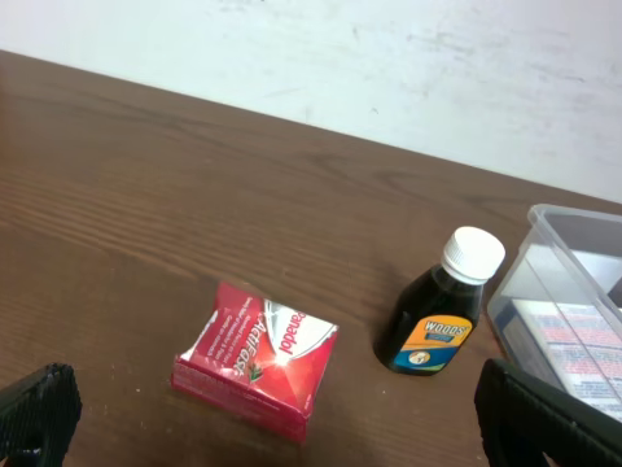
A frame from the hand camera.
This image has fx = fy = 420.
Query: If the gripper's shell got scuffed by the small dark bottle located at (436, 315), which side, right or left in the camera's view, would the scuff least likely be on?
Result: left
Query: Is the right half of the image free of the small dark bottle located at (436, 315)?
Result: no
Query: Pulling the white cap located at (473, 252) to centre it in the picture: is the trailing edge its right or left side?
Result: right
